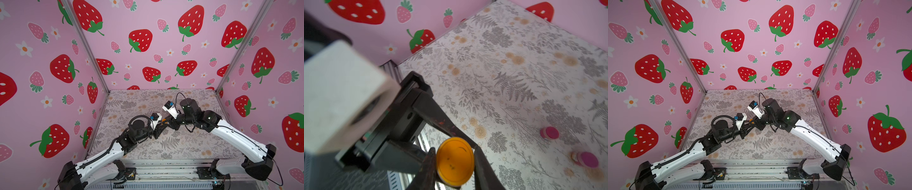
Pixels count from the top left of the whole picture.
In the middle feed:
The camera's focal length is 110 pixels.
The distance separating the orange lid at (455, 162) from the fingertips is 0.5 in.
